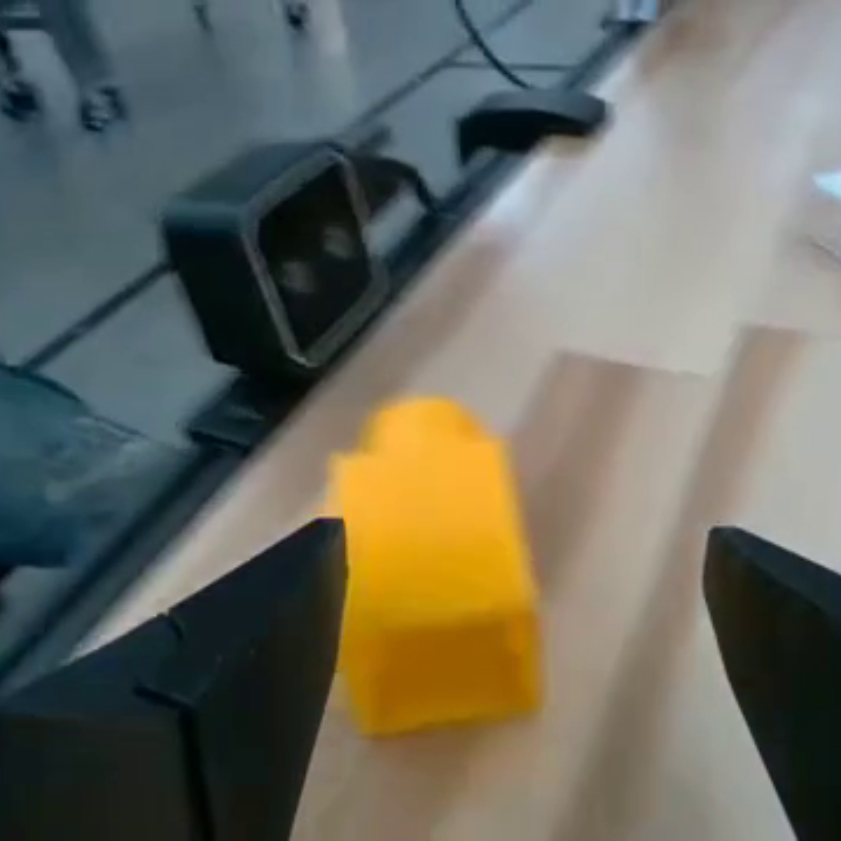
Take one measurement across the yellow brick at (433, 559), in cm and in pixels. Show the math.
Physical span ≈ 6.1 cm
Opposite edges: (425, 397), (443, 728)
Span in pixels = sqrt((443 - 425)^2 + (728 - 397)^2) = 331 px
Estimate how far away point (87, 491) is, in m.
0.50
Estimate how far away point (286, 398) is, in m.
0.20
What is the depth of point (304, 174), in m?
0.18
